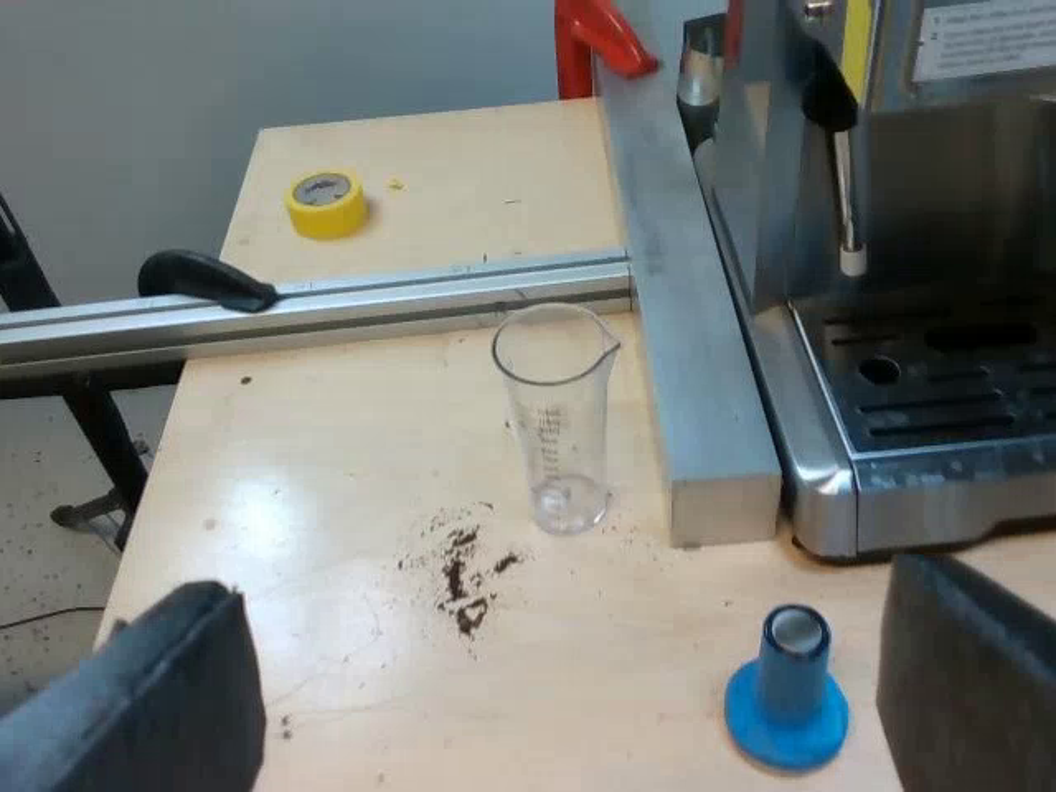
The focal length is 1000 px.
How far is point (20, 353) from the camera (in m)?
0.62
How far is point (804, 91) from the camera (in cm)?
44.8
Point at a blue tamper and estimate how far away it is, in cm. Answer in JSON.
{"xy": [786, 708], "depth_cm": 39.4}
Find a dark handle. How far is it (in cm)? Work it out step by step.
Pixel: (188, 273)
Opposite edges: (141, 269), (276, 290)
Size in the image = √((276 − 141)² + (290 − 269)²) = 137 px
Actual size ≈ 8.8 cm
Depth = focal length × actual size / size in the image = 1000 × 8.8 / 137 = 64.2 cm
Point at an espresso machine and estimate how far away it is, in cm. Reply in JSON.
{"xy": [875, 160], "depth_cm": 47.8}
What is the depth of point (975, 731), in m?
0.10
